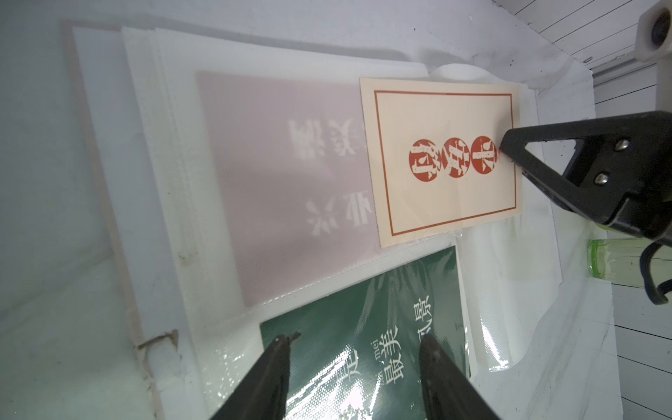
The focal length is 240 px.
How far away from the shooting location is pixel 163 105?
0.100 meters

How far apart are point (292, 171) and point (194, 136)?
46mm

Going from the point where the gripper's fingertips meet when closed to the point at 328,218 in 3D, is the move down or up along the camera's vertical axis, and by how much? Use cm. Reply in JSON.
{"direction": "up", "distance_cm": 4.6}

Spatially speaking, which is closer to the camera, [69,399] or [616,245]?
[69,399]

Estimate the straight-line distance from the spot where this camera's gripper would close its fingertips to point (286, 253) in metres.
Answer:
0.051

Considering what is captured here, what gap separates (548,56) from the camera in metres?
0.326

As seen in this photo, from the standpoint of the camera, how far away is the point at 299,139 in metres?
0.129

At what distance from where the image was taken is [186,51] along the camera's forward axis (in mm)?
105

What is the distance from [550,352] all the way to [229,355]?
1.229 ft

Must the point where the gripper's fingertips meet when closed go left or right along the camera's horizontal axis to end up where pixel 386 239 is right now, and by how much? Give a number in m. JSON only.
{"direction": "right", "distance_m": 0.026}

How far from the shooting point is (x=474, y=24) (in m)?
0.232

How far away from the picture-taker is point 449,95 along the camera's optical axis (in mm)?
179

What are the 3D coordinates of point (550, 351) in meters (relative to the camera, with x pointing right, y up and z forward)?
(0.254, -0.166, 0.294)

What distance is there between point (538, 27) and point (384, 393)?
453 mm

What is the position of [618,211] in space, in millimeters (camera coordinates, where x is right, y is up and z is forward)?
(171, -1, 147)

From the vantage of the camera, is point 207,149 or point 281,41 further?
point 281,41

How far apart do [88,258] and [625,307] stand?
0.790 meters

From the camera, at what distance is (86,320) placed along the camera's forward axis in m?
0.087

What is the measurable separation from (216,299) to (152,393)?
1.55 inches

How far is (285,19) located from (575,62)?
1.620 feet

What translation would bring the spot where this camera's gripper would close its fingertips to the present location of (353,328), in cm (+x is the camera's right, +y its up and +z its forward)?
(0.4, -1.6, 4.6)

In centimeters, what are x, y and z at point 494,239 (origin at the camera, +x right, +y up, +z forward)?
(13.9, -2.5, 22.2)

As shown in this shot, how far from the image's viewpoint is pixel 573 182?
18.7 cm

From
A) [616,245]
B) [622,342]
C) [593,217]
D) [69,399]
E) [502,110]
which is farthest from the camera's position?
[622,342]

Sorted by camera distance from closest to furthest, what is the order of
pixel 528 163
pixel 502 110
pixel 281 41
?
pixel 281 41, pixel 528 163, pixel 502 110

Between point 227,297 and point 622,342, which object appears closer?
point 227,297

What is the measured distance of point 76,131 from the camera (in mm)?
87
